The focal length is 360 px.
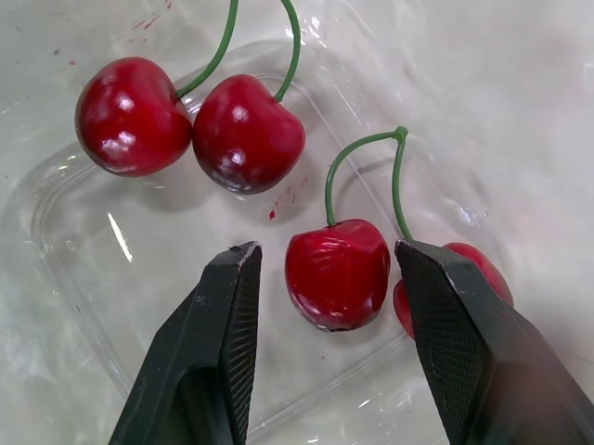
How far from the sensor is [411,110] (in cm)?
11.8

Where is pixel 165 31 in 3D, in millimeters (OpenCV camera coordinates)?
(-43, -62, 121)

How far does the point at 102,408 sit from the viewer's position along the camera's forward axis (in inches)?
4.52

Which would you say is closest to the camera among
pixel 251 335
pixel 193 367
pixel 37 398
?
pixel 193 367

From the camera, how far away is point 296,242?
104mm

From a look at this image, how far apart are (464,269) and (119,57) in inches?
4.76

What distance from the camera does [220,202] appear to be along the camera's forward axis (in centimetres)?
11.9

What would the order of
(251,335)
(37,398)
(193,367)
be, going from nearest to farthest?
(193,367) → (251,335) → (37,398)

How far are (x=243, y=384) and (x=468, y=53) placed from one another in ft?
0.405

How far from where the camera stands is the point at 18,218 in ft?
0.382

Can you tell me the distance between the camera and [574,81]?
12.3 cm

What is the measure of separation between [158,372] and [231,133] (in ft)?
0.197

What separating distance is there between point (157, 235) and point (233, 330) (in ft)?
0.213

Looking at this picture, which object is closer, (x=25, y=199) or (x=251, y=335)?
(x=251, y=335)

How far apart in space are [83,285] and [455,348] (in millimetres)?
108

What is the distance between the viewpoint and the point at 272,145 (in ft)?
0.315

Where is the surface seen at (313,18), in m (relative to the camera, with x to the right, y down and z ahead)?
(0.006, -0.068, 0.122)

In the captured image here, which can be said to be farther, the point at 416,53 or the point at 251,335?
the point at 416,53

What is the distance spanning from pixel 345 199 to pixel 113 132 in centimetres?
7.0

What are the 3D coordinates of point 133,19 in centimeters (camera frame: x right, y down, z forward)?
(-5.3, -6.6, 12.1)

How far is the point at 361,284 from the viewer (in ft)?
0.316

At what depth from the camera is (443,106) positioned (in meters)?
0.119
